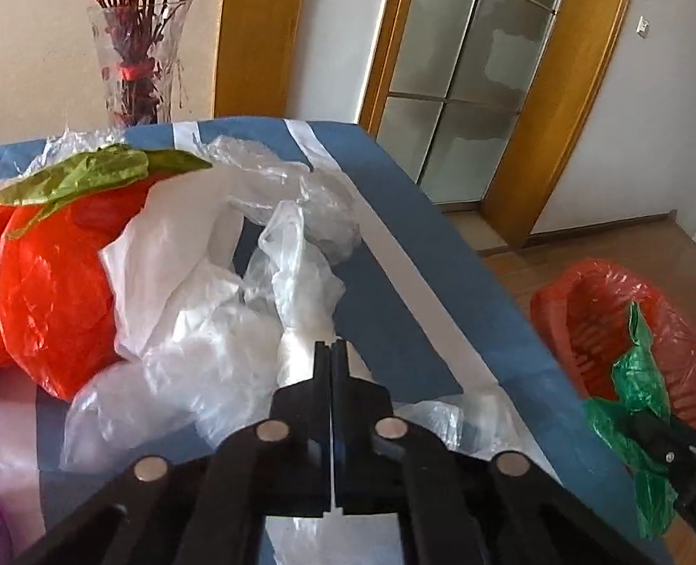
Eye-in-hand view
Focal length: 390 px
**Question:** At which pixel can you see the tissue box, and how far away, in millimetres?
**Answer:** I don't see any tissue box in this image.

**Question:** What's the range from the camera to the surface at (578, 114)?
**Answer:** It's about 1248 millimeters away.

**Question:** What is the depth value of the blue striped table @ (395, 237)?
**Answer:** 318 millimeters or so.

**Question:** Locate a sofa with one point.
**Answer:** I can't spot any sofa.

**Question:** Where along the depth axis is the surface at (599, 312), counting from the camera?
**Answer:** Its depth is about 413 millimeters.

